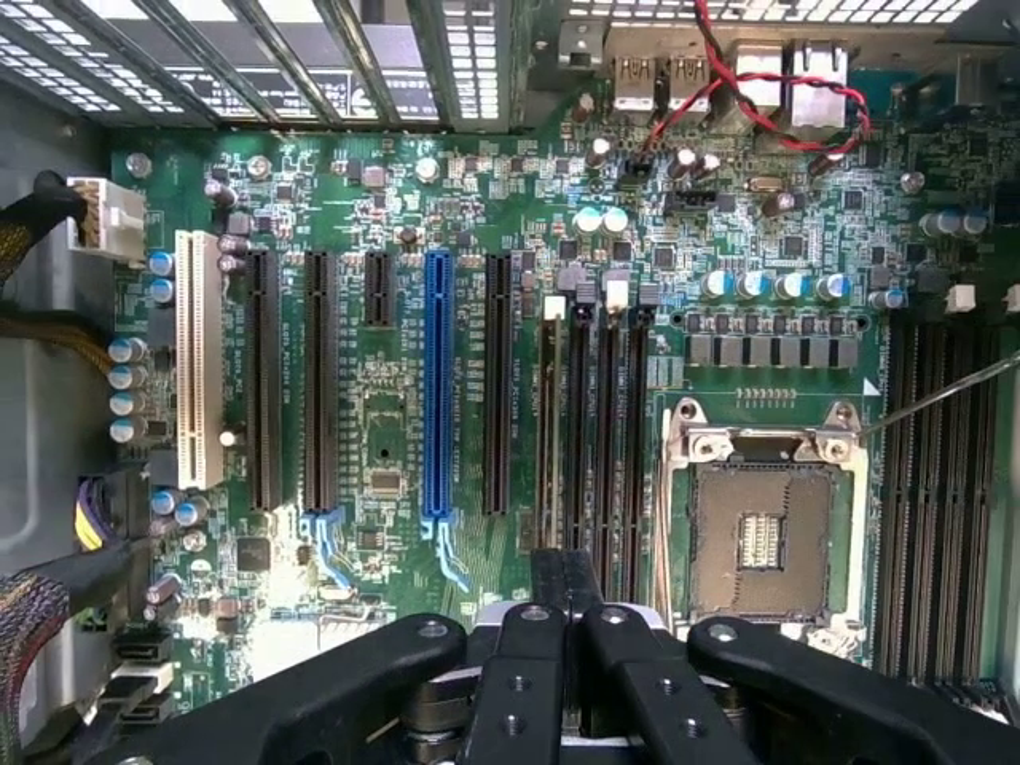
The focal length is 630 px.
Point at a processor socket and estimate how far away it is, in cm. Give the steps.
Position in the image: (762, 534)
Edge pixels: (696, 541), (828, 544)
Size in the image = √((828 - 696)² + (544 - 541)²) = 132 px
True size ≈ 4.8 cm
Depth = focal length · true size / size in the image = 630 · 4.8 / 132 = 22.9 cm
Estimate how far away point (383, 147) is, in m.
0.214
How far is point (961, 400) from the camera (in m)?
0.221
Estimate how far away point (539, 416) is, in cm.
22.0
